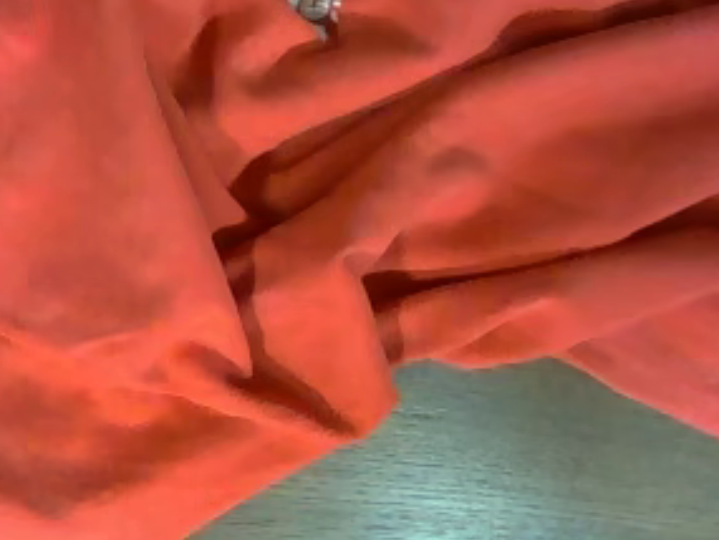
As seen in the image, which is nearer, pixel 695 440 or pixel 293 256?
pixel 293 256

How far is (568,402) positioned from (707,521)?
0.09 metres

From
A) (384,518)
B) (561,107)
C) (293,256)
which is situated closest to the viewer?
(293,256)

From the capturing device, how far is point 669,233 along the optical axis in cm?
28.5

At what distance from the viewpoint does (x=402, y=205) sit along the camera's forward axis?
0.826 ft

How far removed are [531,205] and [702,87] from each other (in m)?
0.06

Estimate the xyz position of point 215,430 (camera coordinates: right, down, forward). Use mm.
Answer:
(-42, 47, 236)

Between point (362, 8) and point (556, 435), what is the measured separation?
0.606ft

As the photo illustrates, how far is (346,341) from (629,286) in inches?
3.64

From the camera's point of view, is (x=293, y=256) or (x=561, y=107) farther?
(x=561, y=107)

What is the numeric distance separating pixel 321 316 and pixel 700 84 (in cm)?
13.6

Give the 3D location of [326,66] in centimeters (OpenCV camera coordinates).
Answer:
(-1.1, -5.8, 24.3)

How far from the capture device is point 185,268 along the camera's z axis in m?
0.22

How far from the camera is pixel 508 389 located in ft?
1.07

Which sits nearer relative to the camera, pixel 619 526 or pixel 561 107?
pixel 561 107

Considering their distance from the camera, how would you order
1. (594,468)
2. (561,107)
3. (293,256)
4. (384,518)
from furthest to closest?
(594,468) → (384,518) → (561,107) → (293,256)

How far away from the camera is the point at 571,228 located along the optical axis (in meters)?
0.27

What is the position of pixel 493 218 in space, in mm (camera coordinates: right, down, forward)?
(39, -15, 268)

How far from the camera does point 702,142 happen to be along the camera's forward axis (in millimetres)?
277

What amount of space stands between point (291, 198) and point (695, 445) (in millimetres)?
213

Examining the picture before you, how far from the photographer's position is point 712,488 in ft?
1.22

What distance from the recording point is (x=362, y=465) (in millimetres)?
312

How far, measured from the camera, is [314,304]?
24.1 cm
